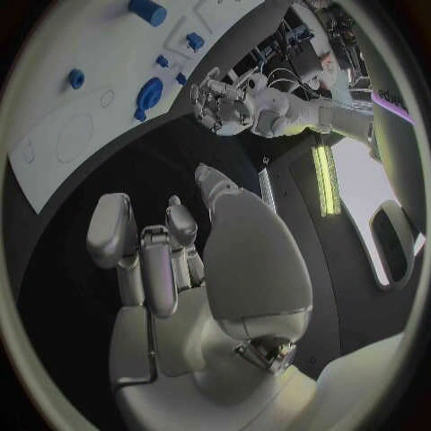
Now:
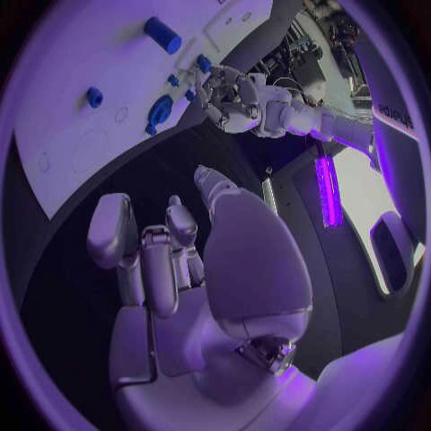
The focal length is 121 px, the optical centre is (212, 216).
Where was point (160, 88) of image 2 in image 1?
[148, 70]
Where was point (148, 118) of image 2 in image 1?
[137, 103]
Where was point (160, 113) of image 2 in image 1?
[149, 97]
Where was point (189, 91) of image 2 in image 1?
[180, 73]
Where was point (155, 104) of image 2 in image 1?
[144, 87]
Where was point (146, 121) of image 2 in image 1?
[135, 106]
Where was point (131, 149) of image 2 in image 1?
[120, 137]
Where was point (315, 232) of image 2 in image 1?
[313, 221]
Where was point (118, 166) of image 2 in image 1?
[107, 156]
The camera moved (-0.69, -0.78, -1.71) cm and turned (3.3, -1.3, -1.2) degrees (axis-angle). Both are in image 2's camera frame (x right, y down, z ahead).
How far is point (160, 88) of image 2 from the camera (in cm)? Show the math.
Same point in image 1: (148, 70)
Lens distortion: too large to triangulate
Estimated depth ~ 16.1 cm
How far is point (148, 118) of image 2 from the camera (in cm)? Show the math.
Same point in image 1: (137, 103)
Lens distortion: too large to triangulate
Estimated depth ~ 20.3 cm
